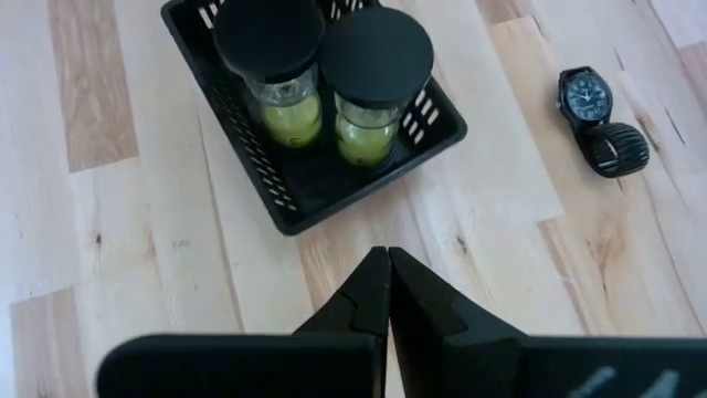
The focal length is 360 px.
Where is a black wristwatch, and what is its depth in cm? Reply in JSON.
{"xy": [612, 143], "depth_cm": 22.2}
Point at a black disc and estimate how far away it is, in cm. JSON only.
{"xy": [377, 56], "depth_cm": 15.3}
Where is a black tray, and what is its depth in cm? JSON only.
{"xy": [307, 184], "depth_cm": 23.6}
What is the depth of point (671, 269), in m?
0.230
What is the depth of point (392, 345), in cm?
21.1
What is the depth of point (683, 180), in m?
0.243
